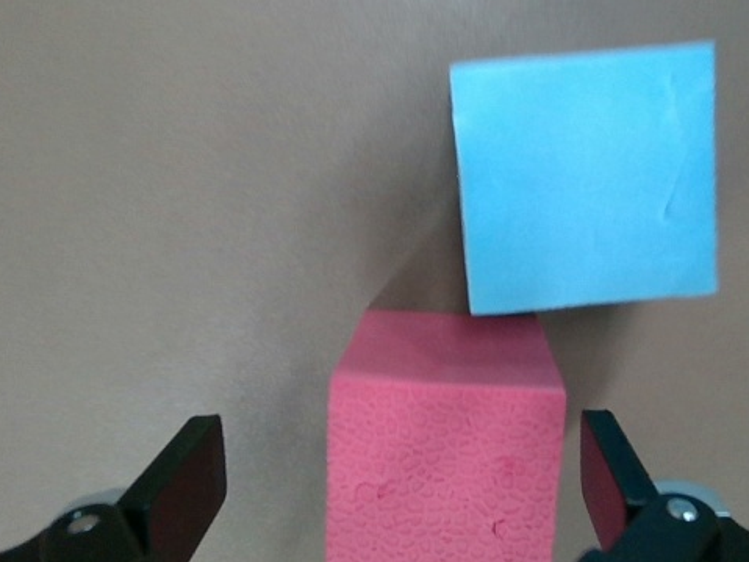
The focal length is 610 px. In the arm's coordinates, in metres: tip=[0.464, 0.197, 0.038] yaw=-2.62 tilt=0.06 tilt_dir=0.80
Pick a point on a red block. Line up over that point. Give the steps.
Red block: at (443, 453)
Spot straight below the gripper: (403, 423)
Gap right in the image ≈ 0.012 m
Gap up in the image ≈ -0.003 m
Image right, in the arm's axes = (cos(yaw), sin(yaw)) = (cos(-2.62), sin(-2.62)) = (-0.867, -0.498)
Image up, in the arm's axes = (-sin(yaw), cos(yaw)) = (0.498, -0.867)
Move = gap right × image right + gap up × image up = 0.012 × (-0.867, -0.498) + (-0.003) × (0.498, -0.867) = (-0.012, -0.003) m
Goal = tip + move = (0.464, 0.197) + (-0.012, -0.003) = (0.452, 0.194) m
Distance to move = √((-0.012)² + (-0.003)²) = 0.012 m
Already lined up (within 0.02 m)? 0.012 < 0.02, so yes
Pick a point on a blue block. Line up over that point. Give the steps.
Blue block: at (584, 177)
Spot straight below the gripper: (403, 423)
Gap right in the image ≈ 0.046 m
Gap up in the image ≈ 0.067 m
Image right, in the arm's axes = (cos(yaw), sin(yaw)) = (cos(-2.62), sin(-2.62)) = (-0.867, -0.498)
Image up, in the arm's axes = (-sin(yaw), cos(yaw)) = (0.498, -0.867)
Move = gap right × image right + gap up × image up = 0.046 × (-0.867, -0.498) + 0.067 × (0.498, -0.867) = (-0.007, -0.081) m
Goal = tip + move = (0.464, 0.197) + (-0.007, -0.081) = (0.457, 0.116) m
Distance to move = √((-0.007)² + (-0.081)²) = 0.081 m
Already lined up (within 0.02 m)? 0.081 ≥ 0.02, so no
